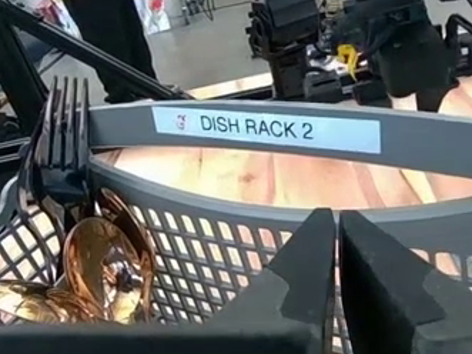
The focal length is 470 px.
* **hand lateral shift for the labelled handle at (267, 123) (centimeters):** left 2
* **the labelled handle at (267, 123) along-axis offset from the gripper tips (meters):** 0.06
